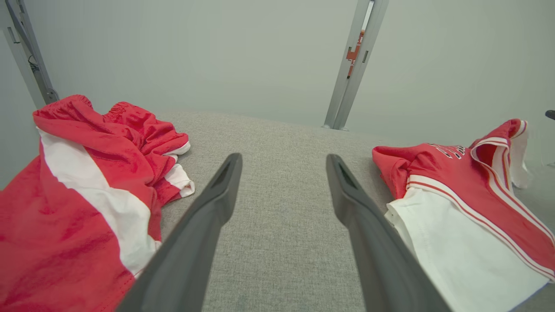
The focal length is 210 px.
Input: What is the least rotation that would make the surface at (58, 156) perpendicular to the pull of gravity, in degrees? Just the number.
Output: 15
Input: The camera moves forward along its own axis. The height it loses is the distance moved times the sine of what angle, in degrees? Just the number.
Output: 37
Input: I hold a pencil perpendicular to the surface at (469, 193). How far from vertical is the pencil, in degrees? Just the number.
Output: 15
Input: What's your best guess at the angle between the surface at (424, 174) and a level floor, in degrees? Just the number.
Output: 12
